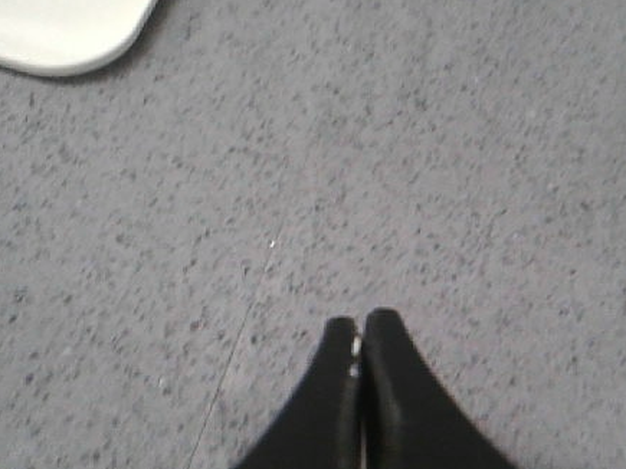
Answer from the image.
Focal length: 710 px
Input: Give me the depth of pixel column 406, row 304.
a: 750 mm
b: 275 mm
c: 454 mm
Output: b
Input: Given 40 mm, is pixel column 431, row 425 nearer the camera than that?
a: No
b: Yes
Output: a
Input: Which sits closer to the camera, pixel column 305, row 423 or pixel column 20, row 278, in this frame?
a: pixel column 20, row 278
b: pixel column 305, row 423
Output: b
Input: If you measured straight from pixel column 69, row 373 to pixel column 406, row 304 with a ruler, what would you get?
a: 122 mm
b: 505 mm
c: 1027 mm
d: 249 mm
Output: a
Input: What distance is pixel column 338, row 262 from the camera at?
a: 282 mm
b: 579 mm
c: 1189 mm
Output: a
